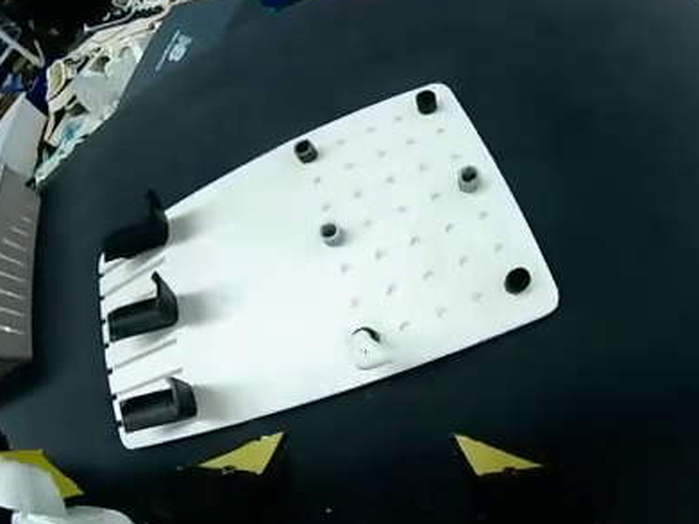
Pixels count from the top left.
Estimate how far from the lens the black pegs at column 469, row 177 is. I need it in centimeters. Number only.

19

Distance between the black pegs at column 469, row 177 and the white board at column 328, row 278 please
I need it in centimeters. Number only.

9

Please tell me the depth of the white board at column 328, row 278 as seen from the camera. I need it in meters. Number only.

0.20

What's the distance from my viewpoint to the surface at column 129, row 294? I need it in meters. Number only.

0.25

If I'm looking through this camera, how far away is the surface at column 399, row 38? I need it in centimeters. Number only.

26

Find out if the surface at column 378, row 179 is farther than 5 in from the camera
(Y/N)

Y

